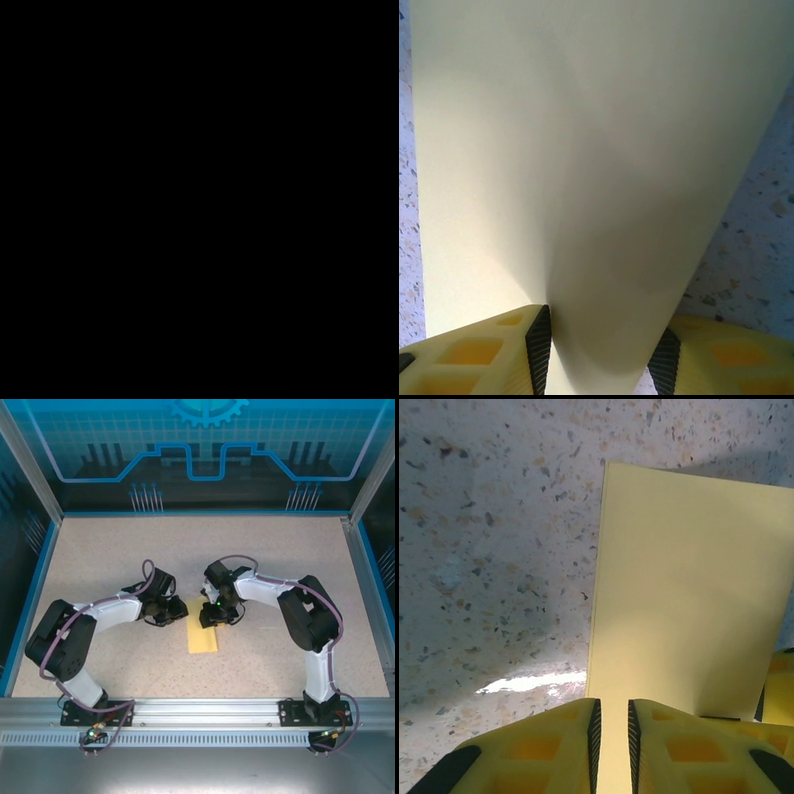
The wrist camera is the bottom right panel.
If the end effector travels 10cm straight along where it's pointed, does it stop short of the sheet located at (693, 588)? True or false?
False
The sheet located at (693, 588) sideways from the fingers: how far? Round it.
3cm right
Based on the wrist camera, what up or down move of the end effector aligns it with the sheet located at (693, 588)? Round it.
2cm up
